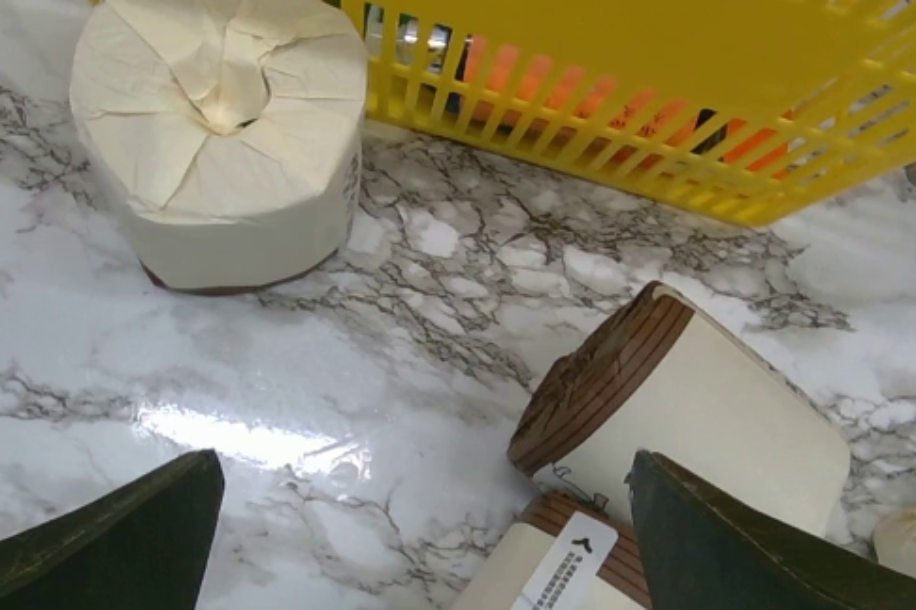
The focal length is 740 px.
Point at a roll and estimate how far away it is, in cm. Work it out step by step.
Location: (219, 81)
Edge pixels: (78, 133), (359, 133)
Apparent size = 359 - 78 = 281 px
Real size ≈ 10.4 cm
Depth = focal length · real size / apparent size = 740 · 10.4 / 281 = 27.4 cm
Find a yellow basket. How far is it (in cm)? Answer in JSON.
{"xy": [732, 72], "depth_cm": 29.2}
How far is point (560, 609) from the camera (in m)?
0.278
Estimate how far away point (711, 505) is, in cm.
11.1
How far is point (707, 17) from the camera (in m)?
0.265
